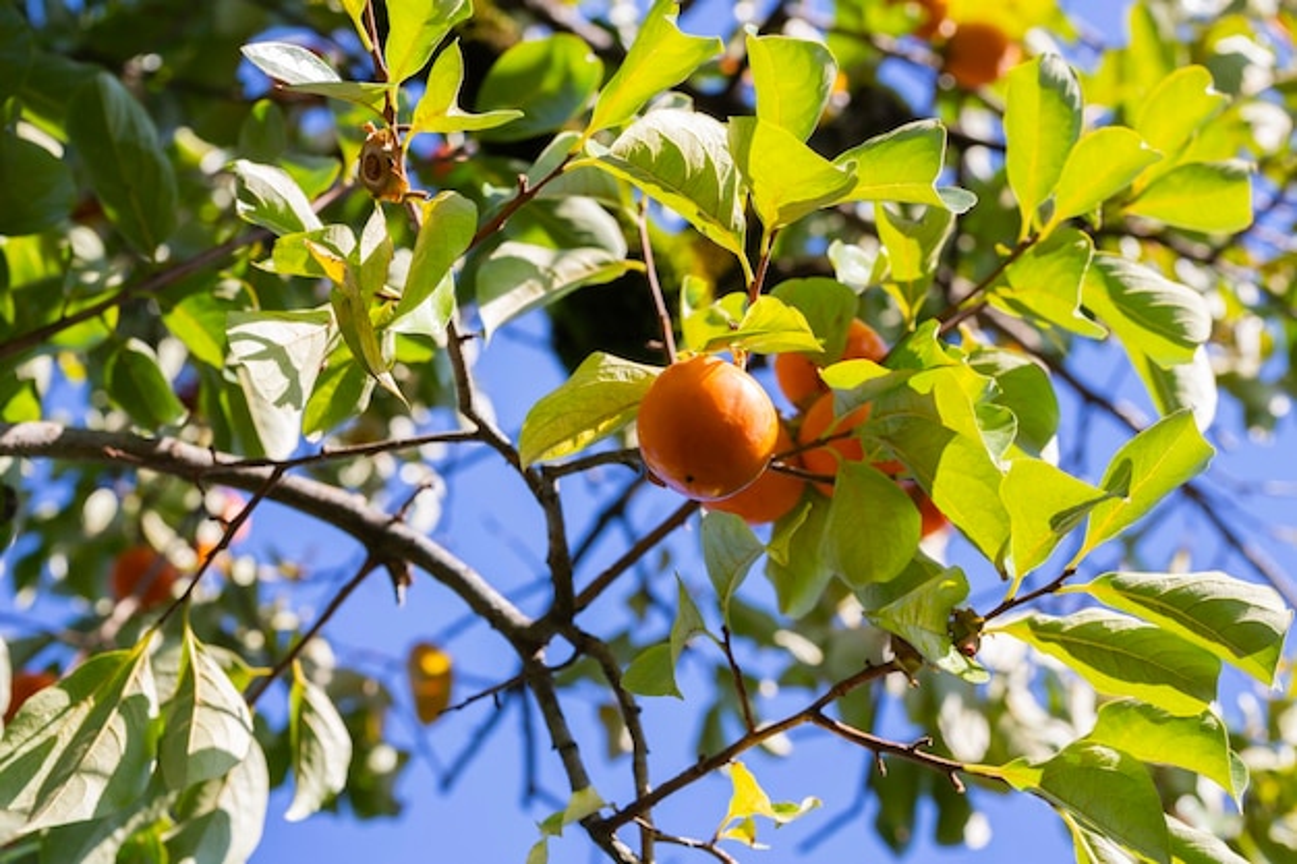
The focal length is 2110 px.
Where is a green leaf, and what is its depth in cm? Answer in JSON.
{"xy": [1126, 657], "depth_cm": 94.4}
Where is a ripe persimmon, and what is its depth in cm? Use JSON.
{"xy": [707, 427], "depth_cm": 91.7}
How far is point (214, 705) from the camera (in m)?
1.095
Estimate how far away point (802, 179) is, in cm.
91.6
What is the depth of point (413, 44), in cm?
89.5
